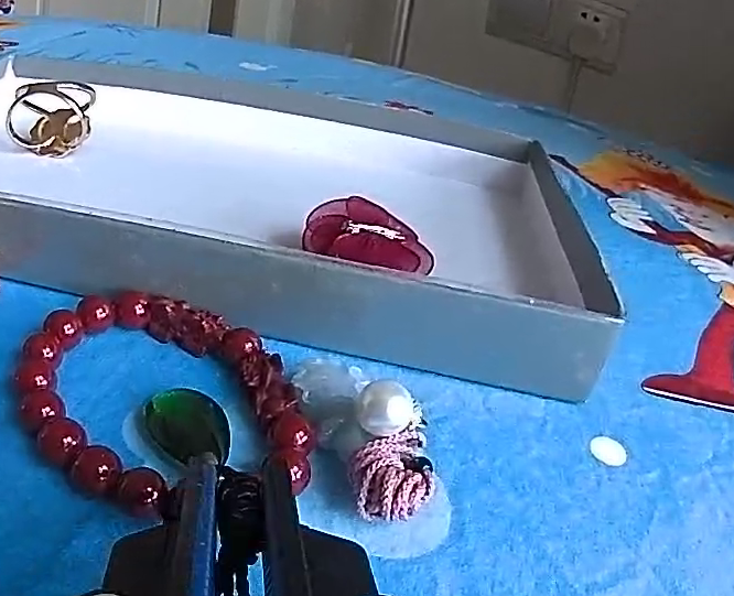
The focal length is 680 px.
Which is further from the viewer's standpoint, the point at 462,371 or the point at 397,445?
the point at 462,371

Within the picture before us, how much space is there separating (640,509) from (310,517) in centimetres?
9.6

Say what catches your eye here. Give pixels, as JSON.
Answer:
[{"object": "red bead bracelet", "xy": [153, 399]}]

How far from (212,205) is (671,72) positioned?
753mm

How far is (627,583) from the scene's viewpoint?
0.504ft

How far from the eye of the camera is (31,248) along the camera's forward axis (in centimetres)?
19.5

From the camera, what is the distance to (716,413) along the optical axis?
227 millimetres

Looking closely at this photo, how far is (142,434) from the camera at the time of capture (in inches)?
6.40

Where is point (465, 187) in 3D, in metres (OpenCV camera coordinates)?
(0.051, -0.056, 0.342)

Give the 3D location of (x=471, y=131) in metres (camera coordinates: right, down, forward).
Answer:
(0.055, -0.085, 0.342)

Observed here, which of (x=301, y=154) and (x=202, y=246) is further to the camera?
(x=301, y=154)

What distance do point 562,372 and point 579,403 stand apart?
0.055ft

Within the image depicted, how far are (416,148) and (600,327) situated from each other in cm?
17.7

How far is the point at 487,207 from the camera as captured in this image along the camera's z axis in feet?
1.08

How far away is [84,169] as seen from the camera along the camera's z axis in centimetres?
28.1

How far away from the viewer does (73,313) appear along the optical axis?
182mm

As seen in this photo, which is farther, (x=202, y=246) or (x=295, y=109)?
(x=295, y=109)

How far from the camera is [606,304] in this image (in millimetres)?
213
